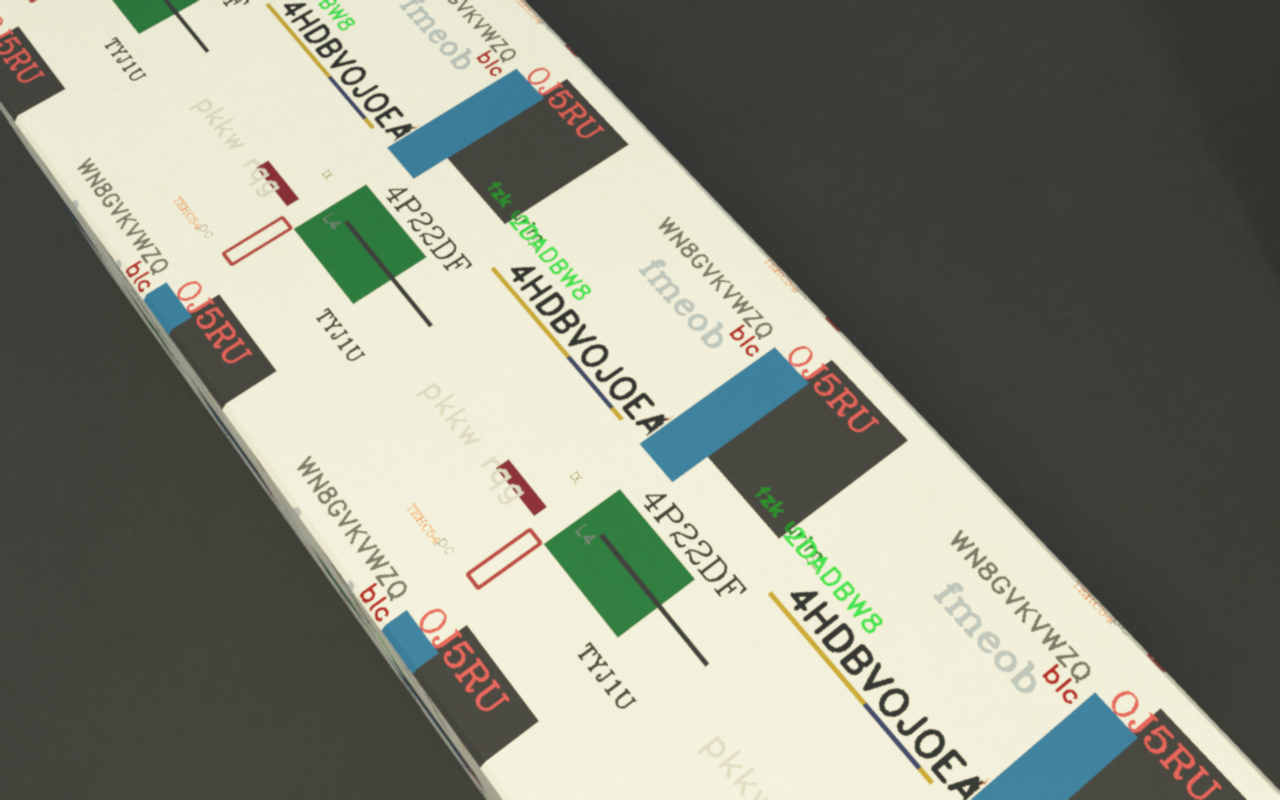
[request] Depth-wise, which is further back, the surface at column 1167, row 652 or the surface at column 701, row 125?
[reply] the surface at column 701, row 125
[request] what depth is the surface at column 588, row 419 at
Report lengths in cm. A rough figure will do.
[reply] approximately 18 centimeters
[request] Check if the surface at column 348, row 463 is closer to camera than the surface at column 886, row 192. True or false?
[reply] true
